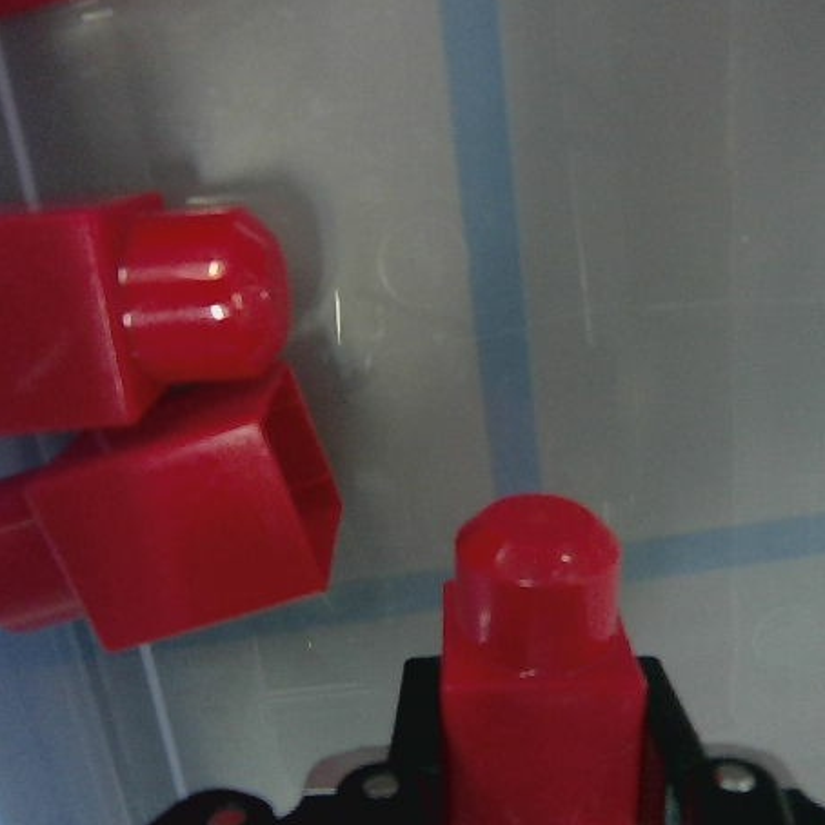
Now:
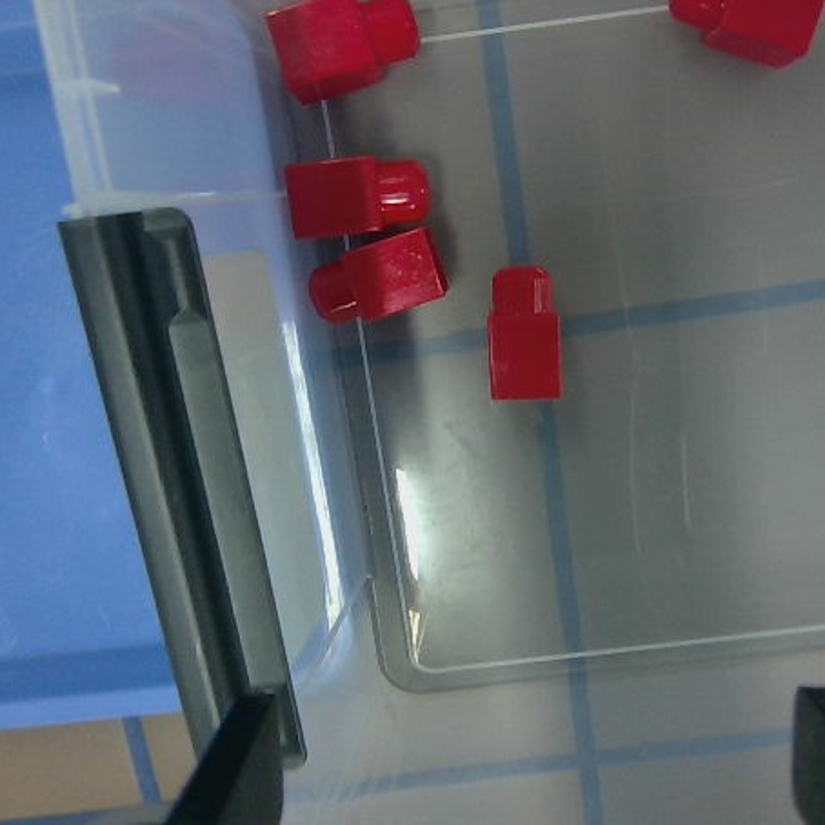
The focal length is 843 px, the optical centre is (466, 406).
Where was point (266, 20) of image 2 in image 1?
out of view
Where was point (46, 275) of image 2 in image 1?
out of view
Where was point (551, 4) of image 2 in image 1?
out of view
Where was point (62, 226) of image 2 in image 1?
out of view
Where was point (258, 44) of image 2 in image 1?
out of view
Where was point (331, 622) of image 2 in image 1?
out of view
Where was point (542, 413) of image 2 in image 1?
hidden
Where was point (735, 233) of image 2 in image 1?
out of view
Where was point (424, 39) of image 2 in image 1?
out of view
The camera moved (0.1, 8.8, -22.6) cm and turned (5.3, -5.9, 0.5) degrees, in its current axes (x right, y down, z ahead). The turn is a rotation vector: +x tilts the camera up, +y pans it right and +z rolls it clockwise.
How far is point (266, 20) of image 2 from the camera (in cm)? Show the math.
Same point in image 1: out of view, so can't triangulate
Estimated depth ≈ 33.2 cm
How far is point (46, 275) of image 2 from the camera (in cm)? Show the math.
Same point in image 1: out of view, so can't triangulate
Estimated depth ≈ 39.2 cm
